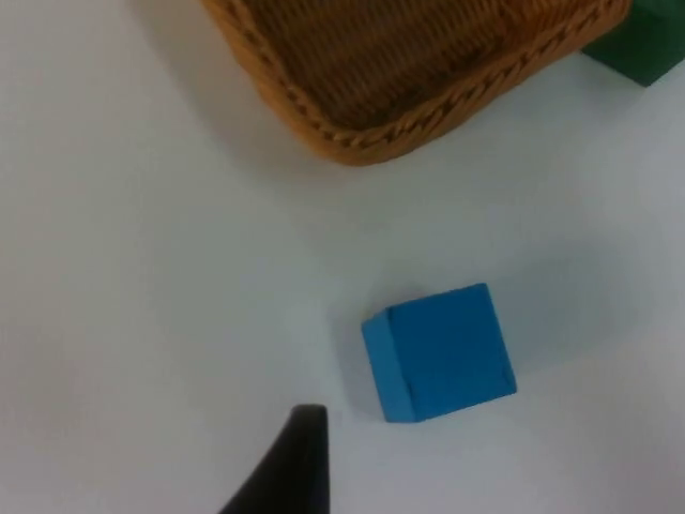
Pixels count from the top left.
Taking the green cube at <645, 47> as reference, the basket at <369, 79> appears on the left side in the photo.
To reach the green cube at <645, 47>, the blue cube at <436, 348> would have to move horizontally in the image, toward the right.
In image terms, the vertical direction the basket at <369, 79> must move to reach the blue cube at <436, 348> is down.
